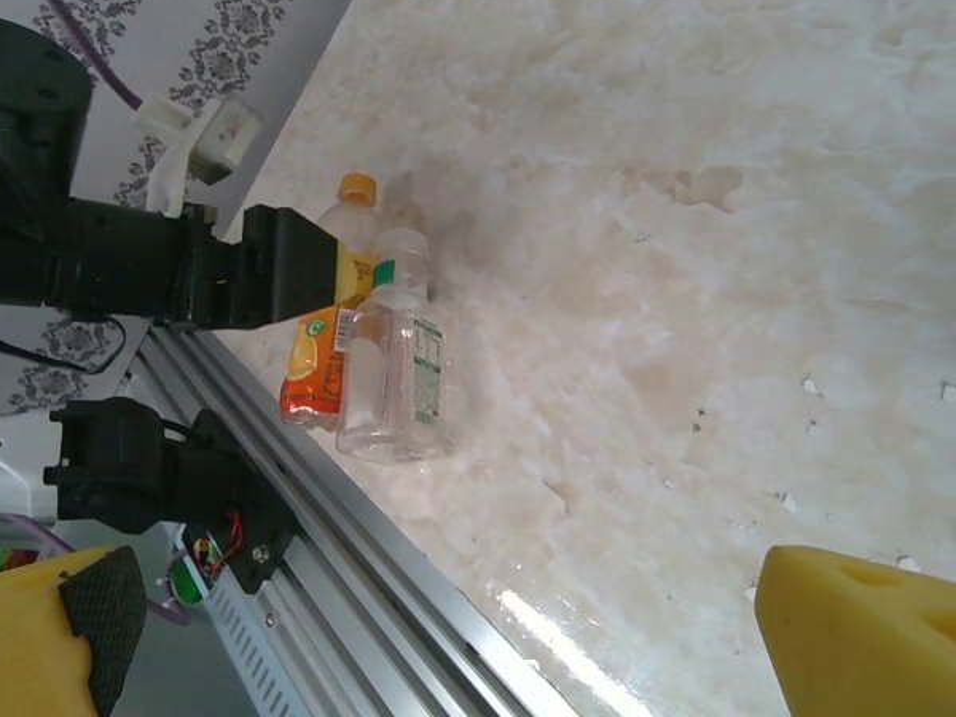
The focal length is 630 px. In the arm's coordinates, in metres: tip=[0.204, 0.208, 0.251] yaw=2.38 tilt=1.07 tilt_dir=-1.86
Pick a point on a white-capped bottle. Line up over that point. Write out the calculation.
White-capped bottle: at (399, 397)
Spot straight below the gripper: (807, 615)
Gap right in the picture ≈ -0.190 m
Gap up in the picture ≈ 0.128 m
Picture right, in the arm's axes = (cos(yaw), sin(yaw)) = (cos(2.38), sin(2.38)) = (-0.724, 0.690)
Picture up, in the arm's axes = (-sin(yaw), cos(yaw)) = (-0.690, -0.724)
Move = gap right * picture right + gap up * picture up = -0.190 * (-0.724, 0.690) + 0.128 * (-0.690, -0.724) = (0.049, -0.224) m
Target = tip + move = (0.204, 0.208) + (0.049, -0.224) = (0.253, -0.016) m
Length of the move = sqrt(0.049^2 + (-0.224)^2) = 0.229 m
Lined up already (within 0.02 m)? 0.229 >= 0.02, so no
